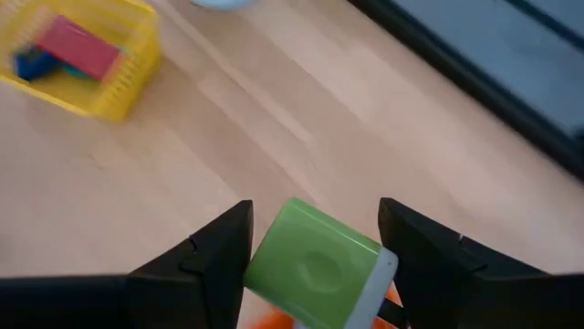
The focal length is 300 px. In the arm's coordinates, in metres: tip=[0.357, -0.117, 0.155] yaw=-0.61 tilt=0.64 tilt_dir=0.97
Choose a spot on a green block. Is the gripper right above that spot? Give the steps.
Green block: at (313, 263)
Spot straight below the gripper: (319, 213)
Offset right in the image: about -0.004 m
Offset up in the image: about -0.016 m
Image right, in the arm's axes = (cos(yaw), sin(yaw)) = (cos(-0.61), sin(-0.61)) = (0.820, -0.573)
Image up, in the arm's axes = (-sin(yaw), cos(yaw)) = (0.573, 0.820)
Move = offset right * image right + offset up * image up = -0.004 * (0.820, -0.573) + (-0.016) * (0.573, 0.820) = (-0.012, -0.011) m
Target = tip + move = (0.357, -0.117) + (-0.012, -0.011) = (0.345, -0.128) m
Distance to move = sqrt((-0.012)^2 + (-0.011)^2) = 0.016 m
Lined up (within 0.02 m)? 0.016 < 0.02, so yes
